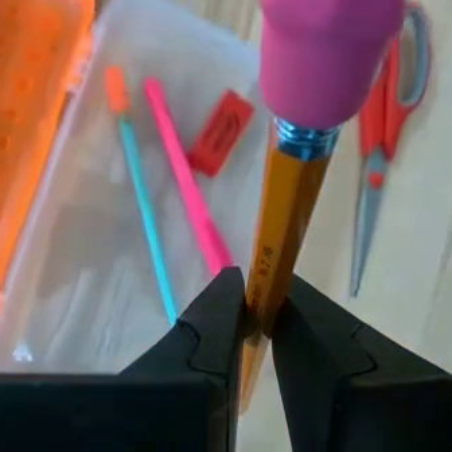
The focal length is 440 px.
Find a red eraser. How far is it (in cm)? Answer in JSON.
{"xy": [221, 132], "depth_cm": 25.7}
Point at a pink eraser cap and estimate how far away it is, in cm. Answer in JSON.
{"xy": [330, 28], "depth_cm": 4.5}
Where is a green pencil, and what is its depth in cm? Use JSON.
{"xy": [143, 210], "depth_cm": 25.5}
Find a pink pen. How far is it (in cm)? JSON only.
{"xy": [184, 170], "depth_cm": 25.2}
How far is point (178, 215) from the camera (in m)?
0.266
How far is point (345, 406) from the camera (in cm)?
5.9
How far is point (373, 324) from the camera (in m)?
0.316
